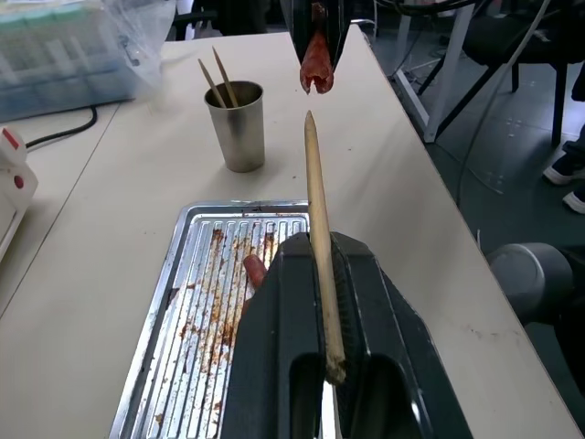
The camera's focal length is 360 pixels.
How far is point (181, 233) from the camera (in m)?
0.331
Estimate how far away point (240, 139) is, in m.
0.375
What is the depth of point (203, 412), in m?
0.227
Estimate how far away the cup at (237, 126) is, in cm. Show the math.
Real size ≈ 5.1 cm
Endpoints: (216, 134), (262, 119)
Apparent size = √((262 - 216)² + (134 - 119)²) = 48 px
Distance = focal length × real size / apparent size = 360 × 5.1 / 48 = 38.2 cm
